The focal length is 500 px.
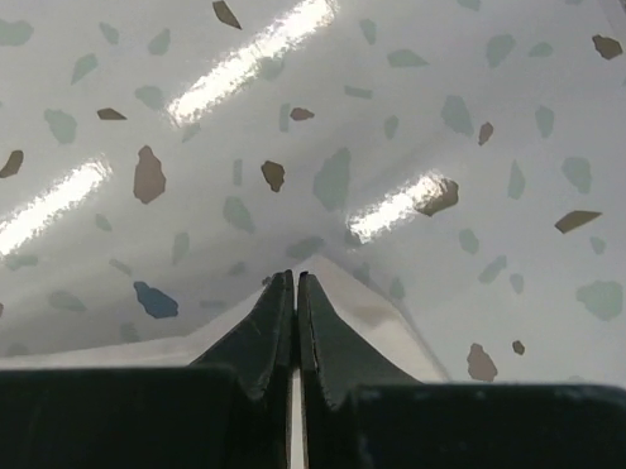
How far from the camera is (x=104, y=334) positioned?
0.696 ft

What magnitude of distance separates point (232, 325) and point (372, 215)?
0.076 metres

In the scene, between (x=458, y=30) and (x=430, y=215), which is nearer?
(x=458, y=30)

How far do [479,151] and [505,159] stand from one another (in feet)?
0.036

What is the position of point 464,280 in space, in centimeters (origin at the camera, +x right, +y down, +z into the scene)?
(6.3, 1.9, 20.9)

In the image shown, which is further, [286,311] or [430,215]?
[430,215]

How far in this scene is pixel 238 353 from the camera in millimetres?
86

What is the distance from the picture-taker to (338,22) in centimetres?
17.9

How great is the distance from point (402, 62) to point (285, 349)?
0.431ft

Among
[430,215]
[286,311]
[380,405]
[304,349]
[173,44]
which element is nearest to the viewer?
[380,405]

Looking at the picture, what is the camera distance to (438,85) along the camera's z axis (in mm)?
186

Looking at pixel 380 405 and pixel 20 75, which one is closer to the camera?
pixel 380 405

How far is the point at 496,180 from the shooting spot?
0.648 ft

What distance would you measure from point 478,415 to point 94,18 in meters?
0.191

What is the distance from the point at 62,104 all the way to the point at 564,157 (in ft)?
0.638

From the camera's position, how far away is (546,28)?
0.595ft

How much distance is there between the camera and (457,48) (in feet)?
0.599

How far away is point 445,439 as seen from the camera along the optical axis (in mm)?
31

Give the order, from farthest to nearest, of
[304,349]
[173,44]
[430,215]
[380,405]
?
1. [430,215]
2. [173,44]
3. [304,349]
4. [380,405]

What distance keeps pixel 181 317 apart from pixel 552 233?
15.8 cm

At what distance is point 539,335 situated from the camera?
0.218m

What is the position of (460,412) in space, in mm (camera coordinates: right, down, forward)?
(10, 11, 32)

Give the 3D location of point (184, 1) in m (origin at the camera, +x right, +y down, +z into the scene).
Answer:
(-0.046, -0.083, 0.175)
